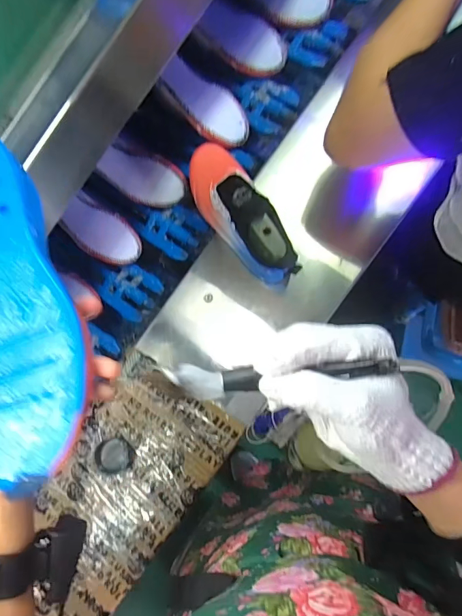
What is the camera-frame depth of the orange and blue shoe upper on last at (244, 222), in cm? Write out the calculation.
Edges: (192, 154), (290, 277)
Actual size across the line of sight ≈ 24.9 cm
Apparent size = √((290 − 192)² + (277 − 154)²) = 157 px
Focal length ≈ 400 px
Distance from the camera = focal length × actual size ÷ apparent size = 400 × 24.9 ÷ 157 = 63.4 cm
